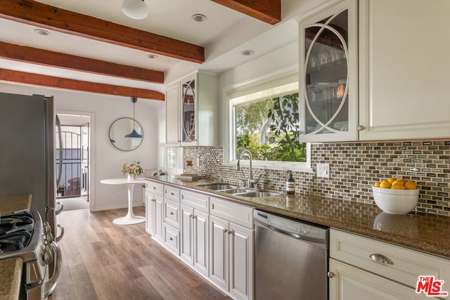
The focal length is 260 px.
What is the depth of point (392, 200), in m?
1.475
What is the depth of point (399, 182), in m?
1.486
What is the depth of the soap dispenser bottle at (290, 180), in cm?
226.2
